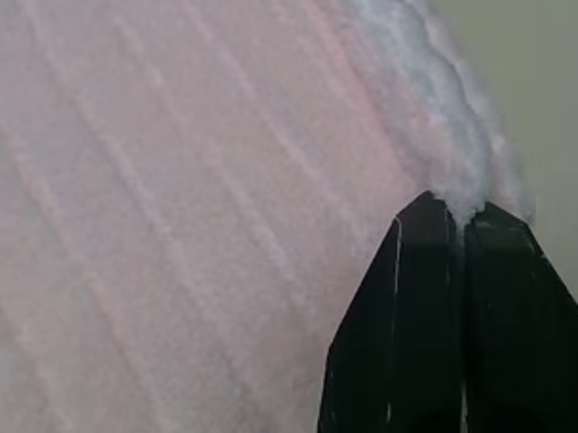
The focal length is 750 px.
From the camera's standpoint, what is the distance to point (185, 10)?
0.151m

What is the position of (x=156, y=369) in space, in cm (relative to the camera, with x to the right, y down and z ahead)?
(-2.2, 2.6, 13.3)

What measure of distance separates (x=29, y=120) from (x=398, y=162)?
69 mm

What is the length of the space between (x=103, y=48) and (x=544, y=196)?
0.097m

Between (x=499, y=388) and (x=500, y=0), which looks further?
(x=500, y=0)

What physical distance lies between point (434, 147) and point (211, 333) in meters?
0.052

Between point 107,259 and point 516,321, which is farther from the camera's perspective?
point 107,259

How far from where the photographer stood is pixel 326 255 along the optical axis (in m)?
0.138

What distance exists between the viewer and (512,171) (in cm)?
15.8

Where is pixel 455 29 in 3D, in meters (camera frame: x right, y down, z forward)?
(0.039, -0.044, 0.168)

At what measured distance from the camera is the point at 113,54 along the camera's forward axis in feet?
0.487

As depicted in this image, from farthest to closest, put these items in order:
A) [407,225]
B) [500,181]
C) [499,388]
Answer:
[500,181] > [407,225] > [499,388]

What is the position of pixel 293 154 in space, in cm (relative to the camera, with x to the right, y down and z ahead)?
(0.1, -1.2, 14.3)

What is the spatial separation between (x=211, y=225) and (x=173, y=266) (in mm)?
10

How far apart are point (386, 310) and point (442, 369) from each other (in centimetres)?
1.3

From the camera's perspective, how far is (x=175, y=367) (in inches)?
5.24

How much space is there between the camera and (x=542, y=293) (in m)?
0.093

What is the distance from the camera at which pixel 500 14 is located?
0.171 meters

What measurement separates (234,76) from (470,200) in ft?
0.172

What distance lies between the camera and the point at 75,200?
140mm

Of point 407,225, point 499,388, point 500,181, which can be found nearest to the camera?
point 499,388

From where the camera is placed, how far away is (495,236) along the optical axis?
0.106 metres

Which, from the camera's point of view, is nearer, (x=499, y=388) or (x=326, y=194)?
(x=499, y=388)
